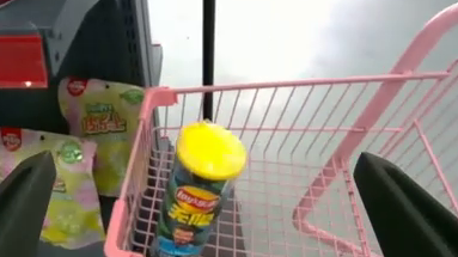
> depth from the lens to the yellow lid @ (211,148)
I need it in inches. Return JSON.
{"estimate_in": 14.6}
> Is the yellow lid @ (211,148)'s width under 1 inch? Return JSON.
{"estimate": false}
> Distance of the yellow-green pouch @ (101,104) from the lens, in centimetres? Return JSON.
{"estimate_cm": 66.0}
